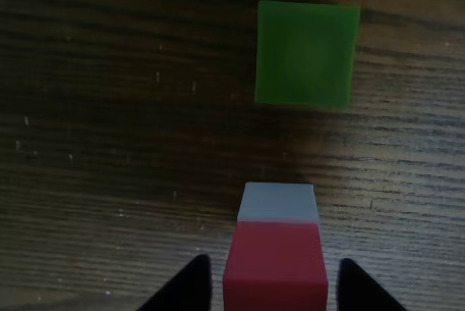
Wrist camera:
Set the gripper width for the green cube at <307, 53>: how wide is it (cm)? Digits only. 2.5
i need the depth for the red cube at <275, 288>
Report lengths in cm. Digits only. 7.9
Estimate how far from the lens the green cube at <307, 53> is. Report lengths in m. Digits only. 0.087
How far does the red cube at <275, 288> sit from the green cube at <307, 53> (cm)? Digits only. 6.0
